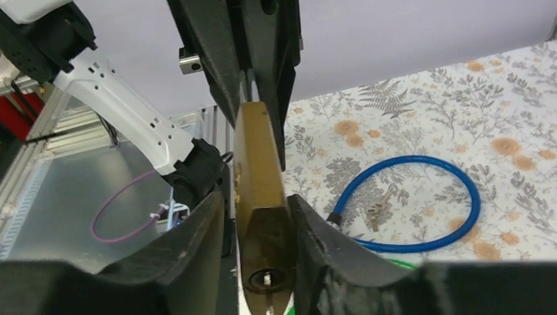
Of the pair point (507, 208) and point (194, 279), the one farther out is point (507, 208).
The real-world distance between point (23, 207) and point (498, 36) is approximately 110.0 centimeters.
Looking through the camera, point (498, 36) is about 80.2 centimeters away.
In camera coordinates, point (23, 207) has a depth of 75.5 centimeters.
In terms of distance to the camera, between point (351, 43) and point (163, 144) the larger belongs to point (351, 43).
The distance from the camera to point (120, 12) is 67.6 centimeters.
